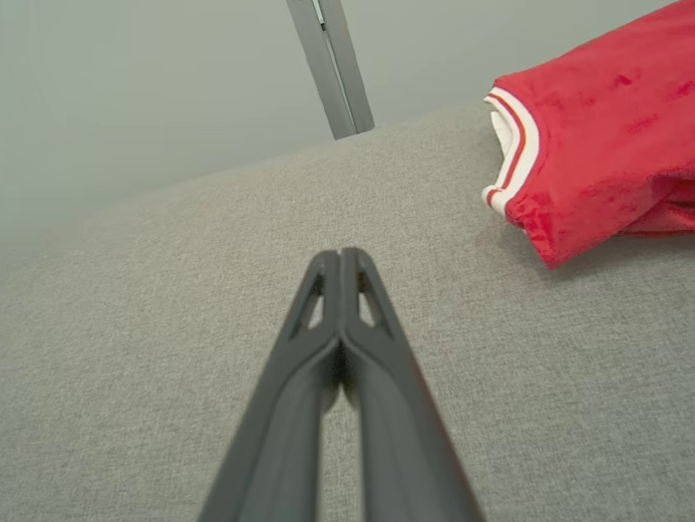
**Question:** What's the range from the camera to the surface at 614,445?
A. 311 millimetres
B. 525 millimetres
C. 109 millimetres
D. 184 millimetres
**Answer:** D. 184 millimetres

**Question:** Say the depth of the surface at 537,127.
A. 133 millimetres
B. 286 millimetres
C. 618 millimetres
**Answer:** B. 286 millimetres

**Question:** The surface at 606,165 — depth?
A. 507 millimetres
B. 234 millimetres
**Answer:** B. 234 millimetres

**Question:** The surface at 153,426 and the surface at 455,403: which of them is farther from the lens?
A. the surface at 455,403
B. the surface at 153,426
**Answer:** B. the surface at 153,426

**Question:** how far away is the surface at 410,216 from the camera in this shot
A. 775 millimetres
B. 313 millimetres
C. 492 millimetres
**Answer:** B. 313 millimetres

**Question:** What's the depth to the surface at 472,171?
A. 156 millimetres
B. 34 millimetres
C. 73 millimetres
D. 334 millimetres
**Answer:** D. 334 millimetres

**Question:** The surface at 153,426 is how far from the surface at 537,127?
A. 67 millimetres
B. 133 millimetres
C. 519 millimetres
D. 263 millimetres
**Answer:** D. 263 millimetres

